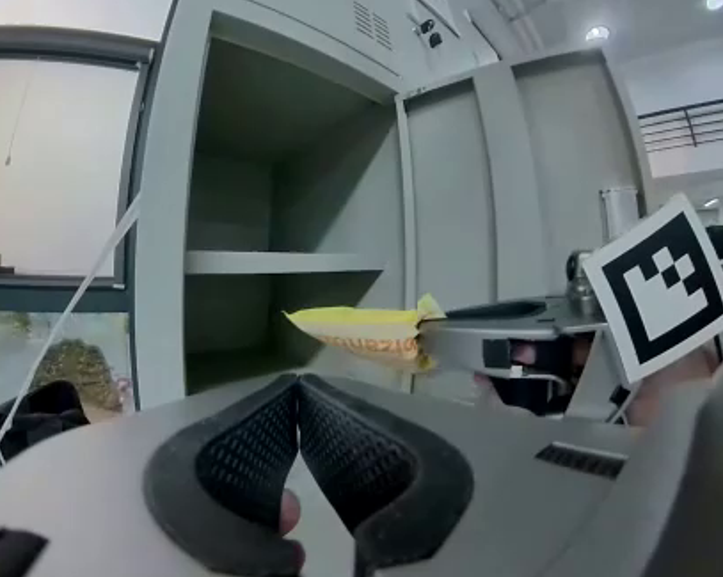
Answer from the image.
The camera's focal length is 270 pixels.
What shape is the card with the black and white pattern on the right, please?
The patterned card is square.
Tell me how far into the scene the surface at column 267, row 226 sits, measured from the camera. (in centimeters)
59.1 cm
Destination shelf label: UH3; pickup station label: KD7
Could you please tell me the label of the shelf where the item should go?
Shelf UH3
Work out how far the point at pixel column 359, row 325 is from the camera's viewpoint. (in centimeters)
22.5 cm
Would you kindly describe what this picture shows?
A gripper with black textured fingers is in front of an open, empty grey cabinet, while another gripper beside it holds a yellow packet near the shelf.
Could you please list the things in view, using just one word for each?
Cabinet, shelf, door, window, packet, gripper, marker, railing
